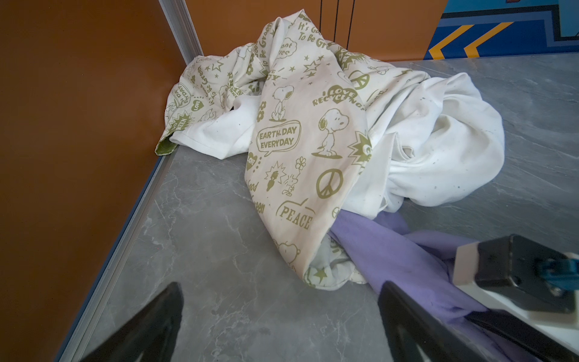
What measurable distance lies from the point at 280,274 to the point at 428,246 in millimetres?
169

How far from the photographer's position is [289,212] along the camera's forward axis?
208mm

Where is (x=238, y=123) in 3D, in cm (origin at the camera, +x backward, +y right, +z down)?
(-31.3, -7.0, -7.8)

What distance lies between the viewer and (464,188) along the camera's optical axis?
0.213 m

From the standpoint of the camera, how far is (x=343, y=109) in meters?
0.220

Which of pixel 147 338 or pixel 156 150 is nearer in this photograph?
pixel 147 338

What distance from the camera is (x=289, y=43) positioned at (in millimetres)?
302

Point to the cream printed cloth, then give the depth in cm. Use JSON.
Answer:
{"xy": [292, 103], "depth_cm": 26.3}

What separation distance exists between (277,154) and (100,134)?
0.281 meters

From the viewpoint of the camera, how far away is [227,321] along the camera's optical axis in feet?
0.763

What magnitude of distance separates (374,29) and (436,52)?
179 mm

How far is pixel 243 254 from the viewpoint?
27.3 cm

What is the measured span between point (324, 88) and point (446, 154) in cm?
16.0

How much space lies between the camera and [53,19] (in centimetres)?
25.4

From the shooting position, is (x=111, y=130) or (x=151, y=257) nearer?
(x=151, y=257)

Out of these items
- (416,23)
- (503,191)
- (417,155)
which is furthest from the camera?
(416,23)

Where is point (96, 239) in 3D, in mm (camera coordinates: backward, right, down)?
(-304, -281, 87)

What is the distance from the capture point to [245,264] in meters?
0.266

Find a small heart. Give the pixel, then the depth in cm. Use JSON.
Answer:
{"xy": [195, 106], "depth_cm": 44.5}

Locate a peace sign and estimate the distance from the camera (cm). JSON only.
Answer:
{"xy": [328, 184], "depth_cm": 19.2}
